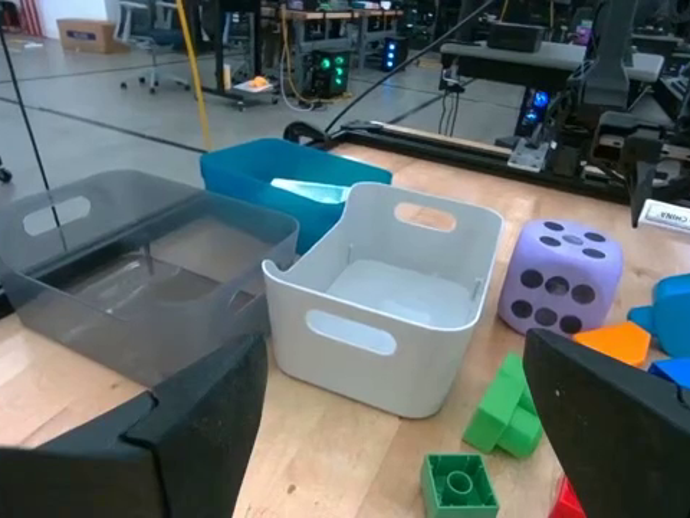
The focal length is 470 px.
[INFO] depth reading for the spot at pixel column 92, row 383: 12 inches.
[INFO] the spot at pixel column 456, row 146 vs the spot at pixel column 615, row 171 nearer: The spot at pixel column 615, row 171.
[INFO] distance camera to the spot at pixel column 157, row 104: 163 inches.
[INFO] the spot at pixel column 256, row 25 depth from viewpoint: 179 inches.
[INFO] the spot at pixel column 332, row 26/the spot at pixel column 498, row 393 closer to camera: The spot at pixel column 498, row 393.
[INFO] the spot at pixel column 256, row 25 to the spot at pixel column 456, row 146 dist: 173 inches.
